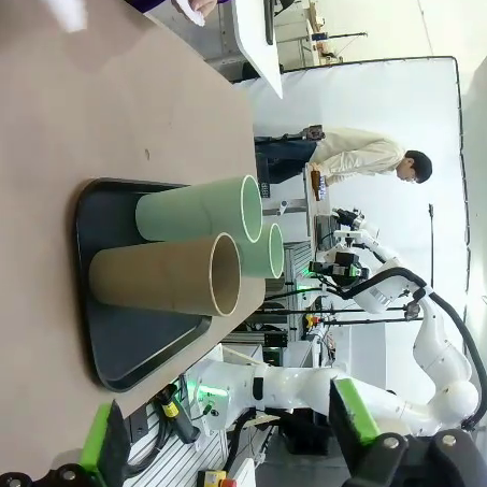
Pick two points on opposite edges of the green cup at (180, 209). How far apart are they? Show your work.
True size ≈ 17.0 cm
Edges: (135, 209), (261, 209)
Apparent size = 261 − 135 = 126 px
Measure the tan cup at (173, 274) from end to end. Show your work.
True size ≈ 17.1 cm
Edges: (89, 274), (240, 274)
Apparent size = 240 − 89 = 151 px
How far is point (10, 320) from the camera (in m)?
0.314
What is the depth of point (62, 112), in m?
0.385
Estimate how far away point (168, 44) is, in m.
0.618
